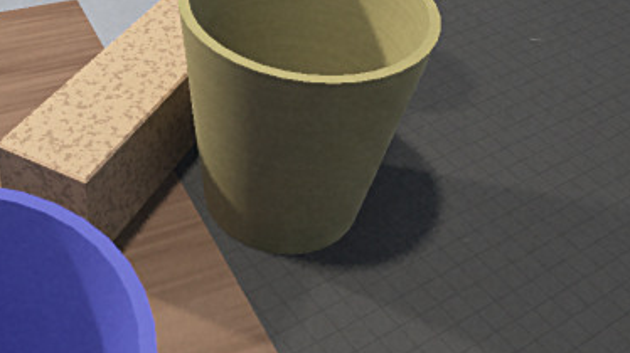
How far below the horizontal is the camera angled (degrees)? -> Approx. 43°.
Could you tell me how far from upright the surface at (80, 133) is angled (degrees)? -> Approx. 90°.
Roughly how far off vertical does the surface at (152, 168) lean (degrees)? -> Approx. 0°.
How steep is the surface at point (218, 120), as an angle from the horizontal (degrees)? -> Approx. 82°.
